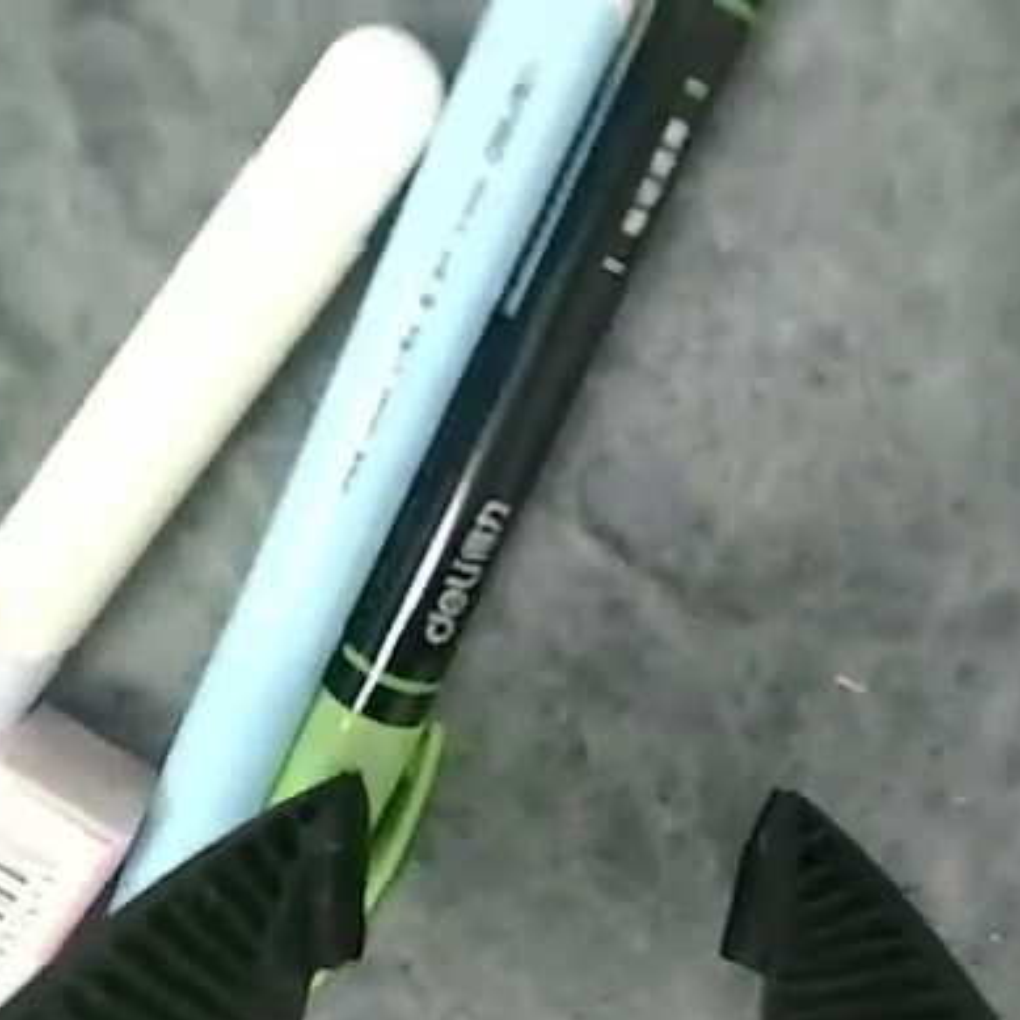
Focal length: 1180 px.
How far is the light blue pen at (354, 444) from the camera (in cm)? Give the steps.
Actual size ≈ 1.1 cm
Opposite edges: (312, 425), (416, 474)
Size in pixels = √((416 − 312)² + (474 − 425)²) = 115 px
Depth = focal length × actual size / size in pixels = 1180 × 1.1 / 115 = 11.3 cm
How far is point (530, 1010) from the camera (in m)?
0.14
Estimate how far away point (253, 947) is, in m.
0.10
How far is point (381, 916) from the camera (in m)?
0.13
